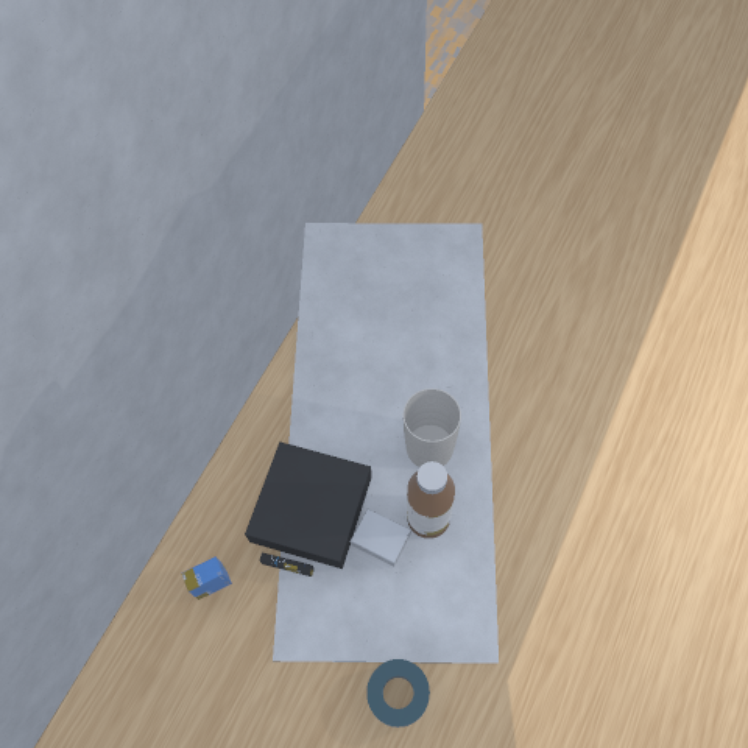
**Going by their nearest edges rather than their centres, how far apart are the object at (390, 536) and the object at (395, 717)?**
10.1 centimetres.

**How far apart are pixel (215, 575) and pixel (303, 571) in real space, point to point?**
9.4 centimetres.

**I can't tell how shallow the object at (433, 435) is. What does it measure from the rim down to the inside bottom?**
9.6 centimetres.

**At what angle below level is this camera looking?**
64 deg.

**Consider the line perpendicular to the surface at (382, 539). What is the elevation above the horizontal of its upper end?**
90 deg.

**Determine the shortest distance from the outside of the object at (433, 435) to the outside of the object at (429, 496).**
2.9 centimetres.

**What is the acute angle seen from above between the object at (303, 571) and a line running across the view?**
15 deg.

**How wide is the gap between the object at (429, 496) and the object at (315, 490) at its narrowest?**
5.2 centimetres.

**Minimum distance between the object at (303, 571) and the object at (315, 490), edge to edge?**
0.8 centimetres.

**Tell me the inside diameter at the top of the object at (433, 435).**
6.0 centimetres.

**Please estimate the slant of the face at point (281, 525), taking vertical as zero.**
90 deg.

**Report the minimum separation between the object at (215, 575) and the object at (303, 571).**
3.8 centimetres.

